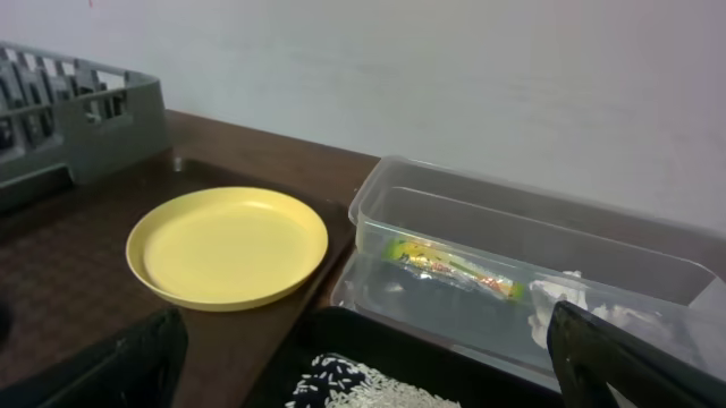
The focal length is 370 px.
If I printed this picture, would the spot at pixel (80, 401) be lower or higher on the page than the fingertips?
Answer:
In the picture, the spot at pixel (80, 401) appears lower than the fingertips.
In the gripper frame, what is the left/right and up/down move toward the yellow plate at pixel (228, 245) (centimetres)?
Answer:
Go 13.5 cm to the left and 12.4 cm down.
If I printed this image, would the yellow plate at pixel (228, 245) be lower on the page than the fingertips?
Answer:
No.
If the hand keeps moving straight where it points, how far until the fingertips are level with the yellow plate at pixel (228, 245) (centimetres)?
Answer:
Approximately 25.0 cm.
